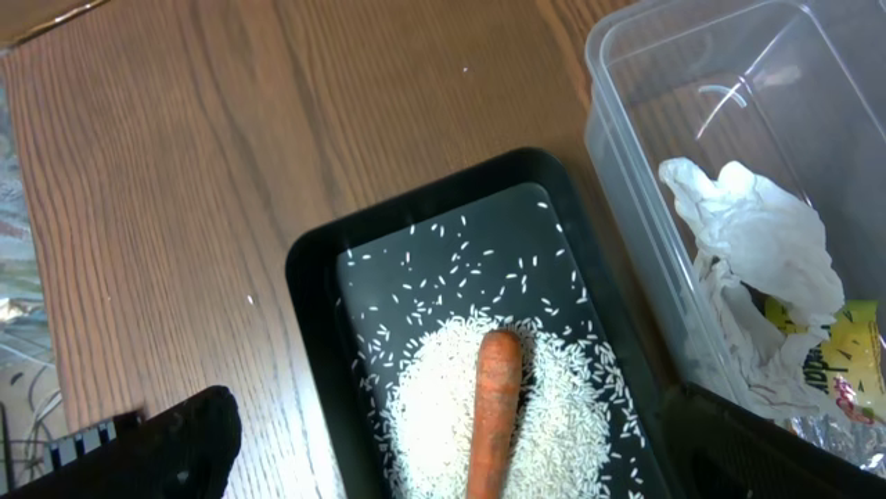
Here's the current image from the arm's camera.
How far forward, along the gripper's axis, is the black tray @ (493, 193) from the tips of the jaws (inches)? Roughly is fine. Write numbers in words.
Nine inches
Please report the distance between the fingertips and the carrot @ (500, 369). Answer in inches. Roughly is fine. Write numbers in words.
Seven inches
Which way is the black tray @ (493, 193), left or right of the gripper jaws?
Right
